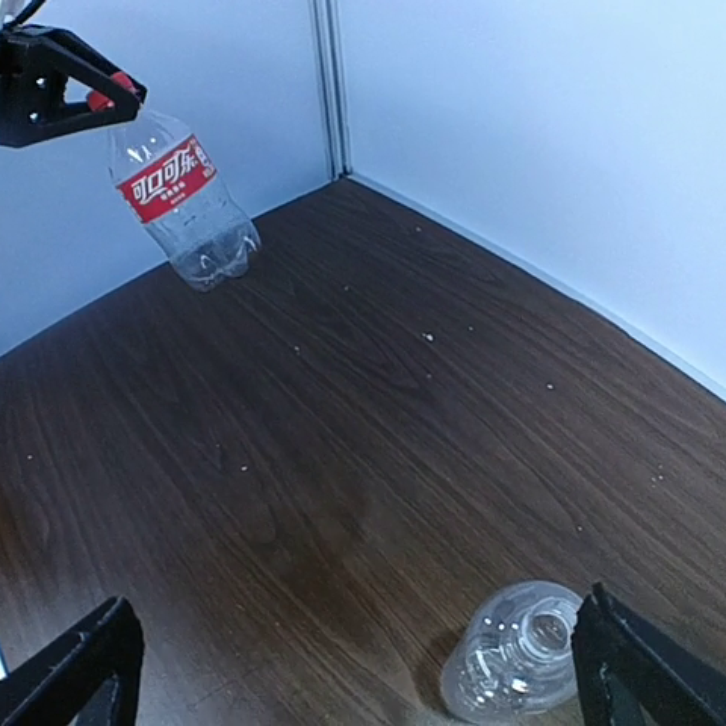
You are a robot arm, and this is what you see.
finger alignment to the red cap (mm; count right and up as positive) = [-153, +126]
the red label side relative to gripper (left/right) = left
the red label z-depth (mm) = 286
